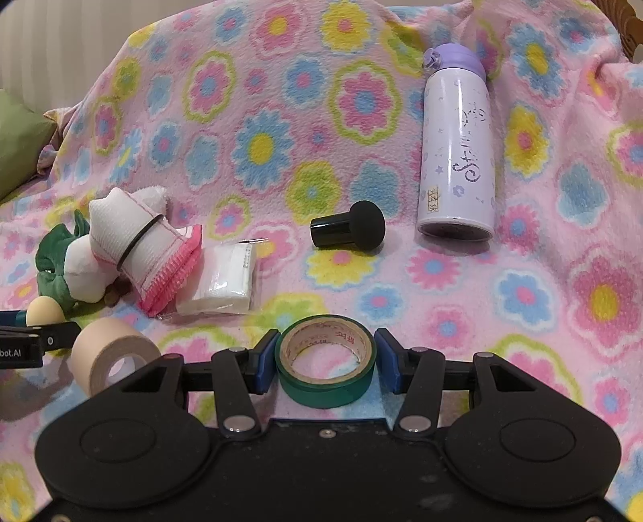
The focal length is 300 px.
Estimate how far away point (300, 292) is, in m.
0.198
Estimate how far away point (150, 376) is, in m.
0.076
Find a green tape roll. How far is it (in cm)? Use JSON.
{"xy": [313, 330], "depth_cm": 13.9}
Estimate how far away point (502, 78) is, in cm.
20.0
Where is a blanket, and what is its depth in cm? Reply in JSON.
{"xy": [273, 115], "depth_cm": 25.6}
